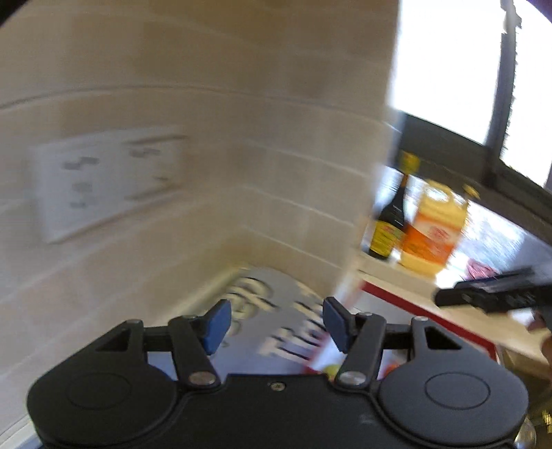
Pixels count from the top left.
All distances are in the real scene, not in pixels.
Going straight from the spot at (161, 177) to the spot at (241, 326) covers 24.2 cm.
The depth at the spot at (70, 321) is 19.9 cm.
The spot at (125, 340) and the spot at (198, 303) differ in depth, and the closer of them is the spot at (125, 340).
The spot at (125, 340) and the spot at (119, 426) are 4.8 cm apart.
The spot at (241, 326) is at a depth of 37.5 cm.
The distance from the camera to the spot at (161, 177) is 25.8 cm.
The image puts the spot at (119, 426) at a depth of 3.7 cm.
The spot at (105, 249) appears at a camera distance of 22.4 cm.
